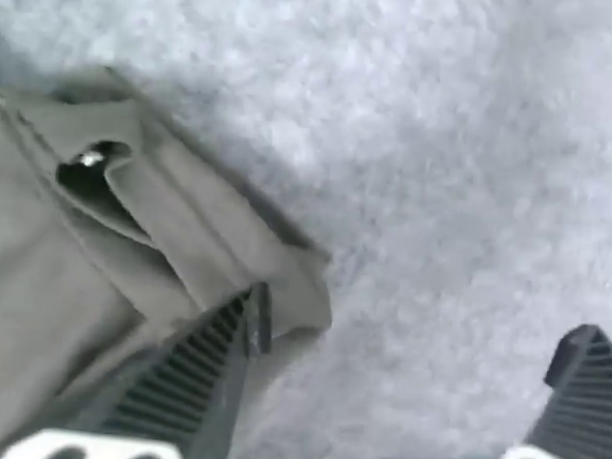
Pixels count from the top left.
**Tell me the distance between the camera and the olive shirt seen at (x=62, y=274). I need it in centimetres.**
Looks like 15.1 cm.

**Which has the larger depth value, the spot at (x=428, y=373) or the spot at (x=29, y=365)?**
The more distant is the spot at (x=428, y=373).

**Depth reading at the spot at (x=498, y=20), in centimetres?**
Roughly 18.3 cm from the viewpoint.

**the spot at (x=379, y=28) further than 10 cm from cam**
yes

